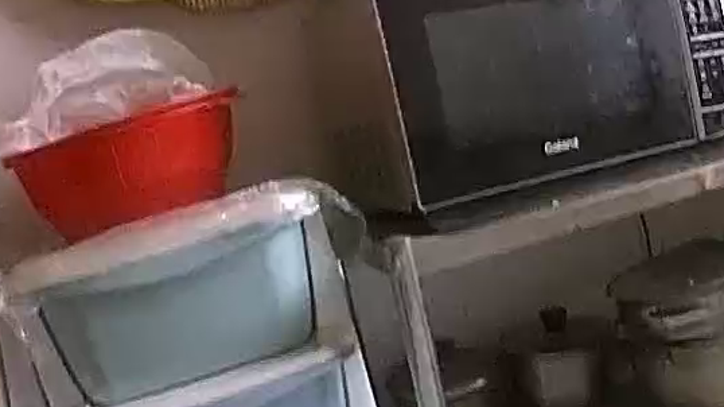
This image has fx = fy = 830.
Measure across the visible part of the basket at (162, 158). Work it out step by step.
True span ≈ 23.5 cm
Edges: (31, 200), (231, 137)
Span in the image = √((231 − 31)² + (200 − 137)²) = 210 px
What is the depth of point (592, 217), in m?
0.89
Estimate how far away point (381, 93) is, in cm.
86.7
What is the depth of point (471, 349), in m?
1.22
